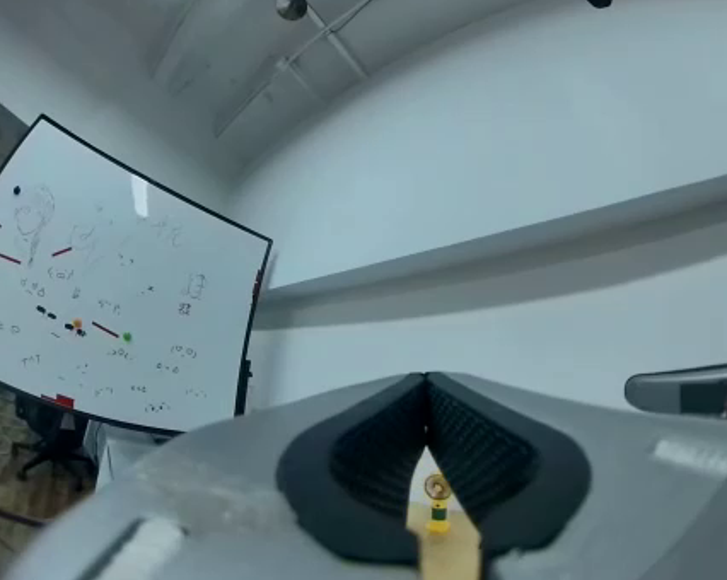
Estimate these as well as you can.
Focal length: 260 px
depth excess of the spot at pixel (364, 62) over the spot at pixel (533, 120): 78.0 cm
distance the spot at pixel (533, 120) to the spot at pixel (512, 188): 27.7 cm
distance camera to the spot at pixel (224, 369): 100.3 cm
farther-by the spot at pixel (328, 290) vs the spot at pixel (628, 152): 76.0 cm
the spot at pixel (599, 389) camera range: 44.5 cm
